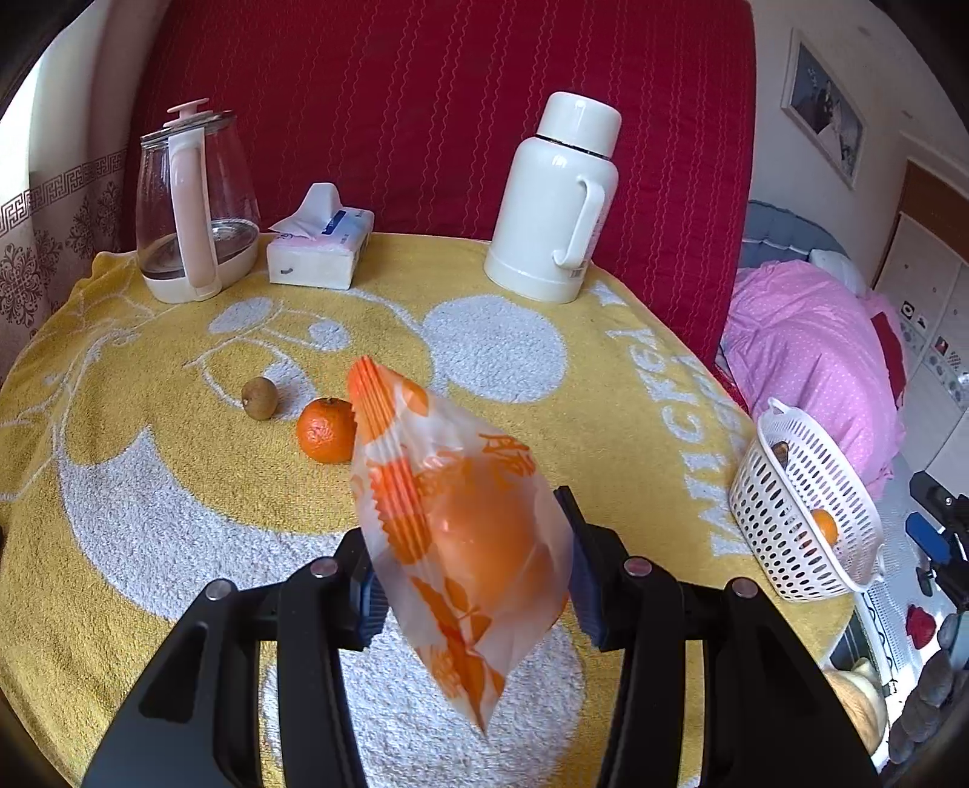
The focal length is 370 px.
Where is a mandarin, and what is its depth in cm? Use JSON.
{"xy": [325, 429], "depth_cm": 18.7}
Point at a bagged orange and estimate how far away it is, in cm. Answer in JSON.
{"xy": [484, 545], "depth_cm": 7.1}
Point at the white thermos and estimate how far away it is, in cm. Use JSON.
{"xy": [559, 200], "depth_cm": 33.6}
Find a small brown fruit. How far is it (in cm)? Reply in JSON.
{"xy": [261, 397], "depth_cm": 20.3}
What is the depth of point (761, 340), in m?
0.978
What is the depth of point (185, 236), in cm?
20.7
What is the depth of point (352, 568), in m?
0.076
